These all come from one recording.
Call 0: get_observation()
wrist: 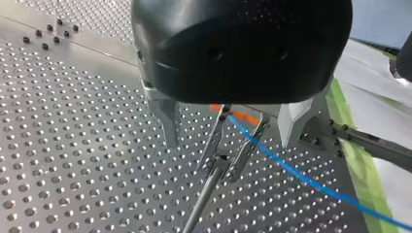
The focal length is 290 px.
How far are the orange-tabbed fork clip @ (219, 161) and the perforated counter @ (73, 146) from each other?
~0.206 meters.

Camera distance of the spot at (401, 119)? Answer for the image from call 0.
~0.674 meters.

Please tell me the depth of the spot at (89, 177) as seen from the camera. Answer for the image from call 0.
~0.312 meters.

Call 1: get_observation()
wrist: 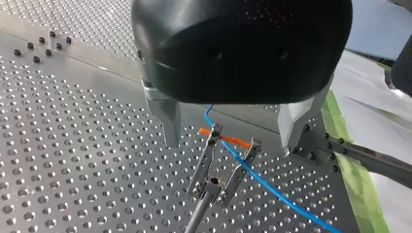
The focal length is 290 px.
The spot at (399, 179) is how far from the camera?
~0.513 meters.

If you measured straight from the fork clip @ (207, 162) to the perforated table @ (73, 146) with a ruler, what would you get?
~0.223 meters.

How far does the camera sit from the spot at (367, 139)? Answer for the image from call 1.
~0.591 meters.

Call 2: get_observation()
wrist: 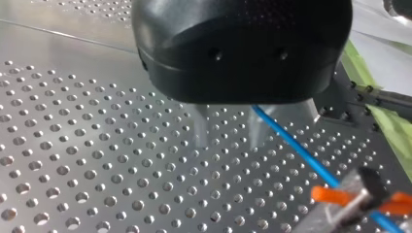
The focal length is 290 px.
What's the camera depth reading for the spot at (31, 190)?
~0.209 meters.

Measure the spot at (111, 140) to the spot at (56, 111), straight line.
~0.057 meters.

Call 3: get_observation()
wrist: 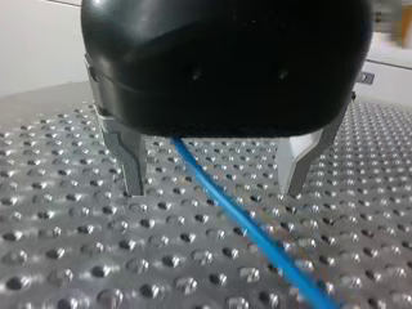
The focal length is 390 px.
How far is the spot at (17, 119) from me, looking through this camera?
~0.272 meters.

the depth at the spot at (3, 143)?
~0.231 meters.

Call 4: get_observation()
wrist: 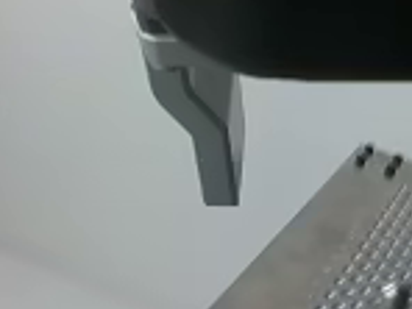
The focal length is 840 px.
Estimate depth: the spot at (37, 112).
~1.603 meters.

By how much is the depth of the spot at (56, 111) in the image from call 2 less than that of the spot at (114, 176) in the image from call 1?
0.071 meters.

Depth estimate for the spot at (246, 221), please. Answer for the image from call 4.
~1.476 meters.

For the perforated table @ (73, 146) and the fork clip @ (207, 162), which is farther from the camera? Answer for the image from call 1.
The perforated table.

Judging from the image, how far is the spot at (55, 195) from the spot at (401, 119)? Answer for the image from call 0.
~0.706 meters.

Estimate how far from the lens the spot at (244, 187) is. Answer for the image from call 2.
~0.260 meters.

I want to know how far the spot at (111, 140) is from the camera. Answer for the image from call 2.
~0.257 meters.

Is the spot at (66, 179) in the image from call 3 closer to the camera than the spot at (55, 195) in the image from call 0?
Yep.

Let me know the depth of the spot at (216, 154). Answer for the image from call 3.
~0.277 meters.

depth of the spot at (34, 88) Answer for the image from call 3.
~1.392 meters.

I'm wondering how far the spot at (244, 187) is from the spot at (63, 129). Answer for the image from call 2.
~0.163 meters.

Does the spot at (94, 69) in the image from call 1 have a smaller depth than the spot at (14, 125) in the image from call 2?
Nope.

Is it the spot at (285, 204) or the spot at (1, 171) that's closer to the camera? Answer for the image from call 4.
The spot at (285, 204).

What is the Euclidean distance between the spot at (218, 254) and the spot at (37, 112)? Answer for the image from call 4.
~0.421 meters.

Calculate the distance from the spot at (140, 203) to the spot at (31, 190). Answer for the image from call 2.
~0.076 meters.

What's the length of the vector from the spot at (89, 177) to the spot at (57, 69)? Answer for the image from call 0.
~0.203 meters.

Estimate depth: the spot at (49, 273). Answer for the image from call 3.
~0.136 meters.

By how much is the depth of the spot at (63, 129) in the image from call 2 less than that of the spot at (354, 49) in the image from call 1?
0.854 meters.

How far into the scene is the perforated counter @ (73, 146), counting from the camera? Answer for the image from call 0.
~0.340 meters.

